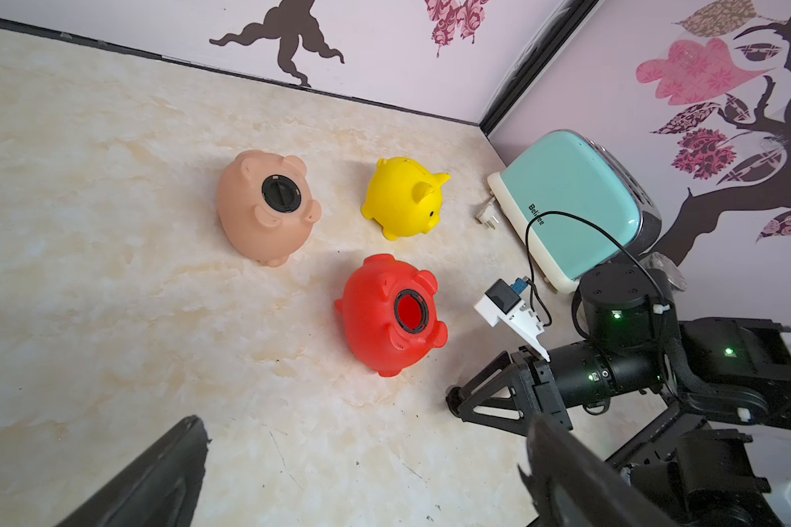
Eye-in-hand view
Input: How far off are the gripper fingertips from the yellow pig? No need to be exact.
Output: around 40 centimeters
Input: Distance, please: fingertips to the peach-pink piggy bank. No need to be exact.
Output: around 28 centimeters
